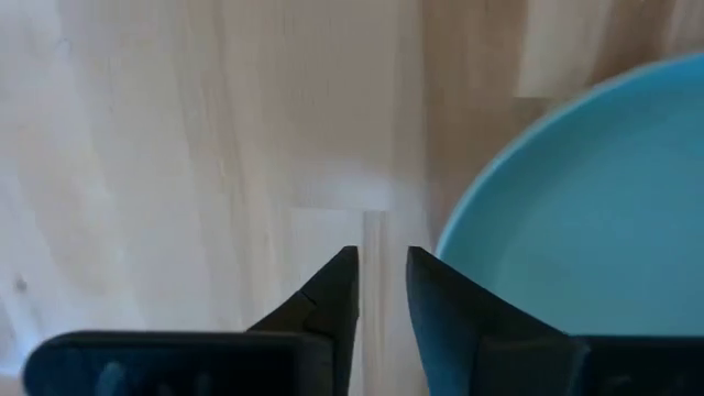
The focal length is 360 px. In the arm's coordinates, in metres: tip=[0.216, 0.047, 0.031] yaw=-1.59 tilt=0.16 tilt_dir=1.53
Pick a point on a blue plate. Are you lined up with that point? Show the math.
Blue plate: at (573, 232)
Going straight down, the gripper lands at: (396, 210)
Offset right in the image ≈ 0.072 m
Offset up in the image ≈ -0.006 m
Image right, in the arm's axes = (cos(yaw), sin(yaw)) = (cos(-1.59), sin(-1.59)) = (-0.019, -1.000)
Image up, in the arm's axes = (-sin(yaw), cos(yaw)) = (1.000, -0.019)
Move = offset right × image right + offset up × image up = 0.072 × (-0.019, -1.000) + (-0.006) × (1.000, -0.019) = (-0.007, -0.072) m
Goal = tip + move = (0.216, 0.047) + (-0.007, -0.072) = (0.209, -0.025) m
Length of the move = √((-0.007)² + (-0.072)²) = 0.072 m
Lined up (within 0.02 m)? 0.072 ≥ 0.02, so no
